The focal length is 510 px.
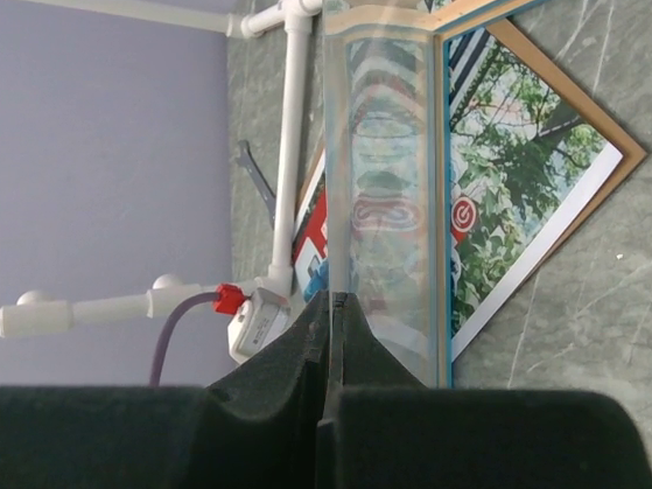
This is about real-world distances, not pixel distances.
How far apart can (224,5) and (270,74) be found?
237mm

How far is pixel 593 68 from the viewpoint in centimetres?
30.5

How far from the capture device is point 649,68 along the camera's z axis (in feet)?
0.902

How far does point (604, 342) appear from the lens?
0.995 feet

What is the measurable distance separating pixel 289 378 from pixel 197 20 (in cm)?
76.8

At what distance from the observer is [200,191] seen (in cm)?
92.1

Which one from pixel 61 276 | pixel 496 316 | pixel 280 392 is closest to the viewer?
pixel 280 392

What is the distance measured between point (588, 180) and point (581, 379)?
12.8 centimetres

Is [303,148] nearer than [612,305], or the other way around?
[612,305]

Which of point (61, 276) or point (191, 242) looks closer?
point (61, 276)

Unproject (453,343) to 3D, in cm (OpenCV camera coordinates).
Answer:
(10.7, 8.3, 41.8)

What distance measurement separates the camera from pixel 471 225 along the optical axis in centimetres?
39.5

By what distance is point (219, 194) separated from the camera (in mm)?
937

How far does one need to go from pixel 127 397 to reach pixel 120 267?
0.883 m

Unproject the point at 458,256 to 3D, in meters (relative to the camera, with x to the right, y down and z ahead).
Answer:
(0.109, 0.009, 0.409)

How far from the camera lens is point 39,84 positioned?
0.810 metres

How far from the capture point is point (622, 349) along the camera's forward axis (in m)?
0.294
